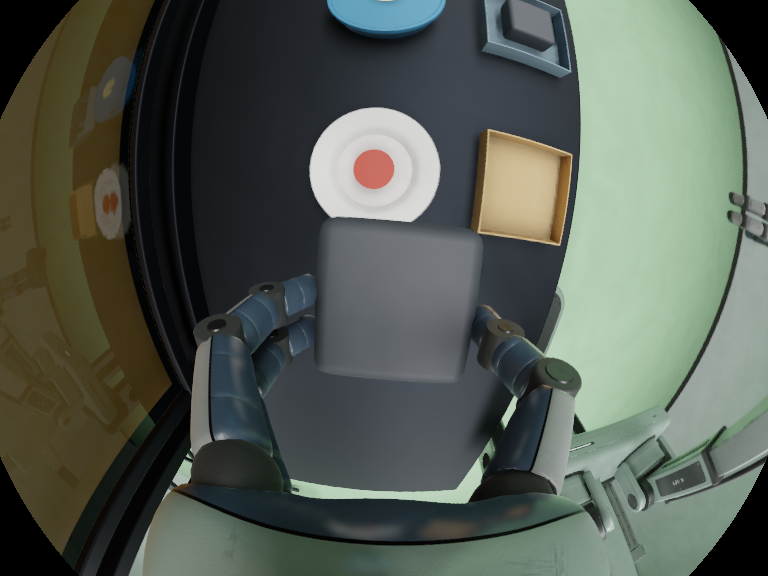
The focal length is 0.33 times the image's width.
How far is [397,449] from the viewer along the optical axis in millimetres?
590

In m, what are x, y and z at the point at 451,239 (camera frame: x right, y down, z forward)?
(0.030, -0.022, 0.110)

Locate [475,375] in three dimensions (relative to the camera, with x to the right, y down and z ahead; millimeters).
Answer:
(188, 180, 476)

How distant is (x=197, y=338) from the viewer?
6.2cm

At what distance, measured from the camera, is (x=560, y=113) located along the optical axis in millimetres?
275

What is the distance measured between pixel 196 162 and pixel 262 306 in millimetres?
436

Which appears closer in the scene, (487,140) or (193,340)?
(487,140)

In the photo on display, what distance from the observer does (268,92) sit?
28.3cm

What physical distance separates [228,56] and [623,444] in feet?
3.733

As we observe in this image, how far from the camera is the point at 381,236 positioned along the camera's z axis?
11.0 centimetres

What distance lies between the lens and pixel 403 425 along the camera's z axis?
0.543 m

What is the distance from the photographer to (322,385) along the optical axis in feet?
1.632

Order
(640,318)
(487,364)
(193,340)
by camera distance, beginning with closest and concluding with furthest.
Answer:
(487,364), (193,340), (640,318)

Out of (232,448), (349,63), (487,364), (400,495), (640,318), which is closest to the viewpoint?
(232,448)

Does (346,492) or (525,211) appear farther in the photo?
(346,492)

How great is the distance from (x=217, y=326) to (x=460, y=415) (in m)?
0.591

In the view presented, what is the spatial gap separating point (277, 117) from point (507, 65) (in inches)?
14.61

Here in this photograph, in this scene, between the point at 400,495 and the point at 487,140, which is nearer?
the point at 487,140

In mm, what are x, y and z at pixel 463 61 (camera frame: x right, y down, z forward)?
(120, -341, 259)

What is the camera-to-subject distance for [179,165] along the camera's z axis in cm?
29.3

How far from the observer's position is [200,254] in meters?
0.391

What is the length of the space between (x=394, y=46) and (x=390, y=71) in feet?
0.161

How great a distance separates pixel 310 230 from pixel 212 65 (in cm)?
38.5
